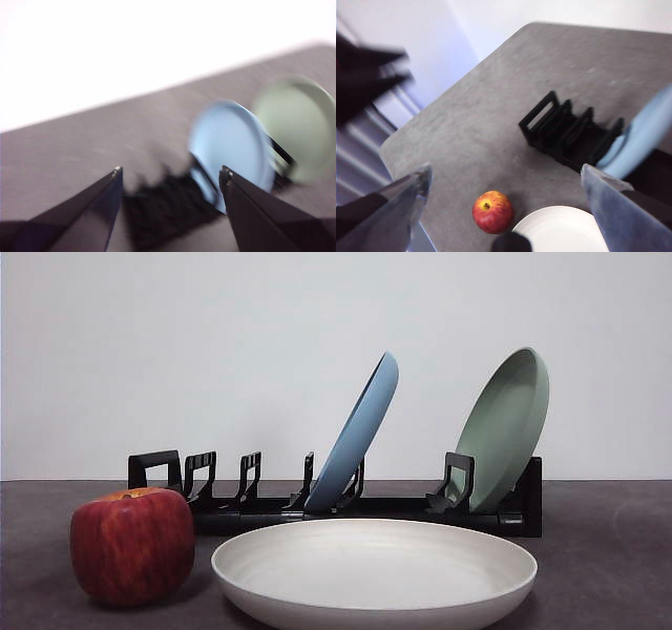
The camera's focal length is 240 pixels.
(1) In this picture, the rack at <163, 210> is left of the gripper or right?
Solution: Left.
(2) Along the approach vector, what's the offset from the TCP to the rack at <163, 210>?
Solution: 27.1 cm.
